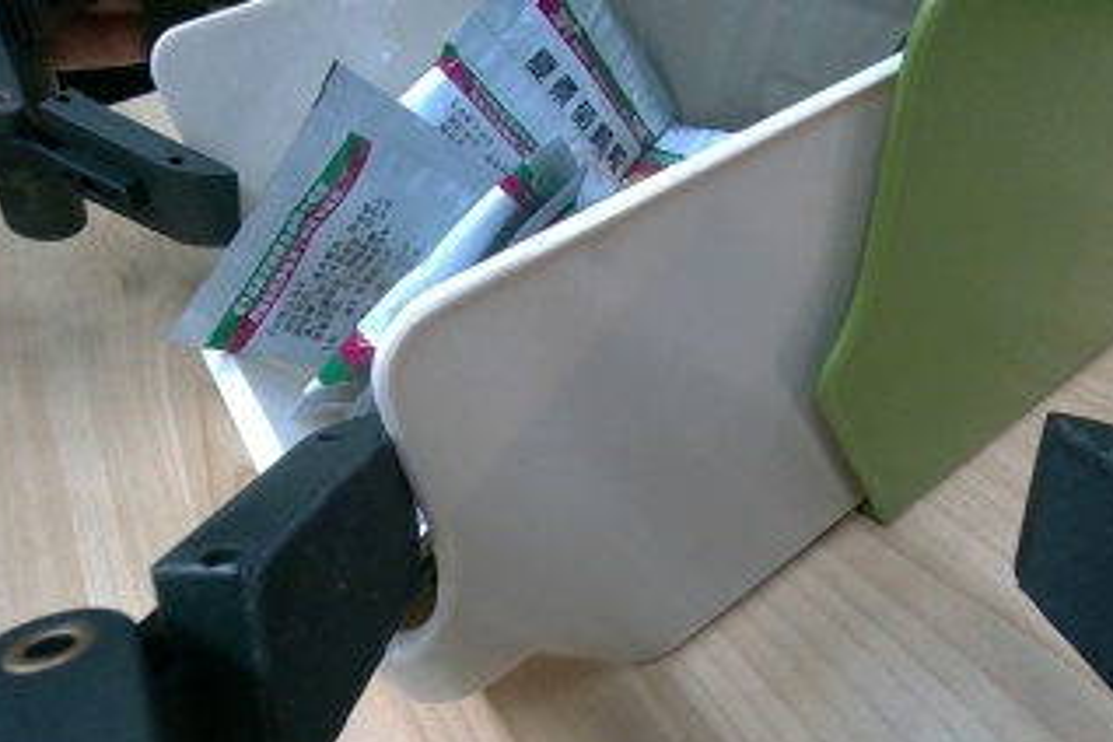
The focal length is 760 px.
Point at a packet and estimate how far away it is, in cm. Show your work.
Position in the image: (379, 183)
Edges: (269, 358), (416, 119)
Size in pixels = sqrt((416 - 269)**2 + (358 - 119)**2) = 281 px
True size ~ 6.4 cm
Distance = focal length * true size / size in pixels = 760 * 6.4 / 281 = 17.3 cm
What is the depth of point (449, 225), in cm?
18.1
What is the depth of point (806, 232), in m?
0.098
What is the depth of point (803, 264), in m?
0.102
